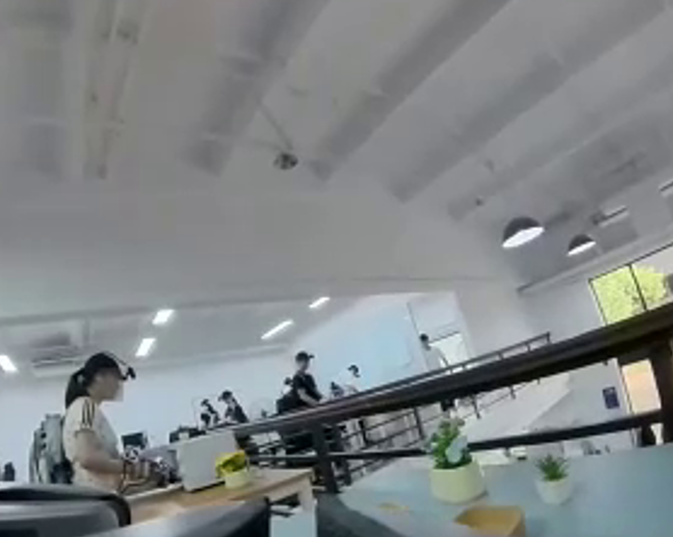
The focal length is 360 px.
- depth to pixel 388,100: 3.73 metres
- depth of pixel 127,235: 2.88 metres
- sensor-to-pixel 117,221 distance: 2.88 metres
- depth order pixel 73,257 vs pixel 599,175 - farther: Pixel 599,175
